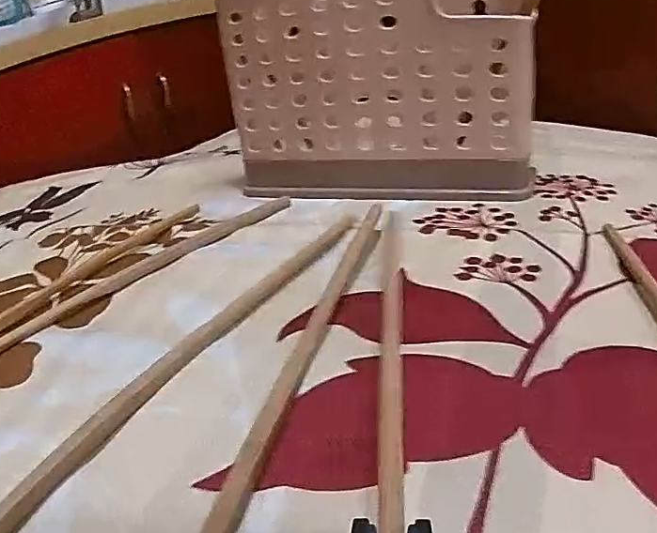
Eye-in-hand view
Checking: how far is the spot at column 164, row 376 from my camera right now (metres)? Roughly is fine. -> Around 0.20 m.
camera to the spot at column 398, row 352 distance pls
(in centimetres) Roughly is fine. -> The camera is 19 cm from the spot at column 398, row 352.
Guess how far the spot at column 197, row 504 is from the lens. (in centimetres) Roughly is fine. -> Its depth is about 14 cm.
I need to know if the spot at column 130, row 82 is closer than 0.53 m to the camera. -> nope
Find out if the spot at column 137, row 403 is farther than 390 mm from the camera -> nope
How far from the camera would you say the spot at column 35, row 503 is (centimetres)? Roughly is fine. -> Estimated at 15 cm.
